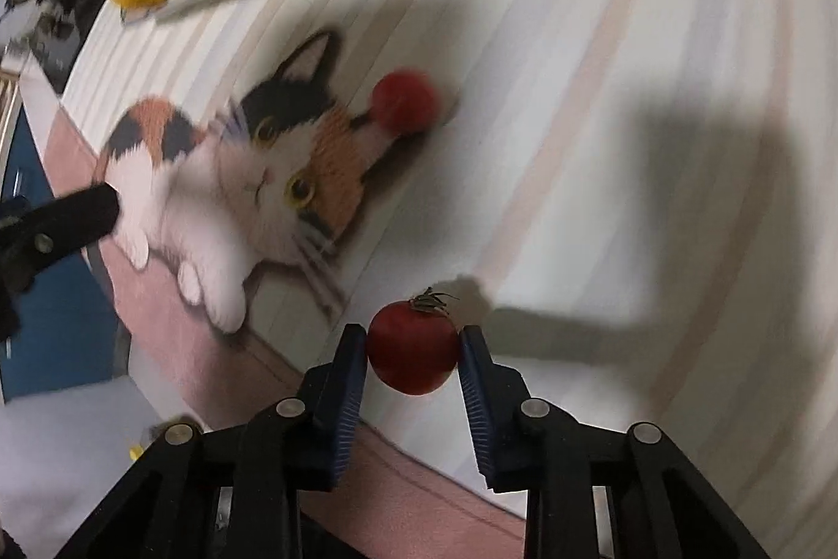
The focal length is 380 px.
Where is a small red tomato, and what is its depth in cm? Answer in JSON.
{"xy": [412, 354], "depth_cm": 11.4}
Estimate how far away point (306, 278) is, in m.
0.162
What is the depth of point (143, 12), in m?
0.209
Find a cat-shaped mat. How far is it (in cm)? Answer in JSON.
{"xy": [242, 165], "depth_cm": 17.8}
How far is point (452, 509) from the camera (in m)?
0.135
